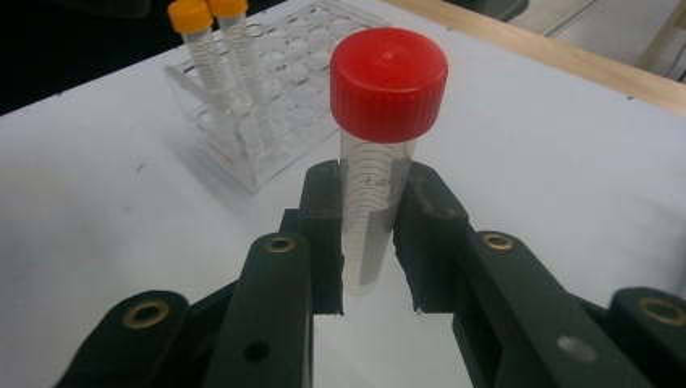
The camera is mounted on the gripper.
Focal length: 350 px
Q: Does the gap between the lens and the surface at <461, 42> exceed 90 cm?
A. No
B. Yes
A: A. No
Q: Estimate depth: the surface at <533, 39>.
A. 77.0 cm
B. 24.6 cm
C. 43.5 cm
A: C. 43.5 cm
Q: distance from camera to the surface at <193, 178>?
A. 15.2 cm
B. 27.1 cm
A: B. 27.1 cm
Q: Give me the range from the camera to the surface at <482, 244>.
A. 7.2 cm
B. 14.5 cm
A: A. 7.2 cm
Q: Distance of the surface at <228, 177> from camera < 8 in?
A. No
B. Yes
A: A. No
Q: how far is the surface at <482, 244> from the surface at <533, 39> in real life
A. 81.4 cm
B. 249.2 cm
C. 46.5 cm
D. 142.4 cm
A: C. 46.5 cm
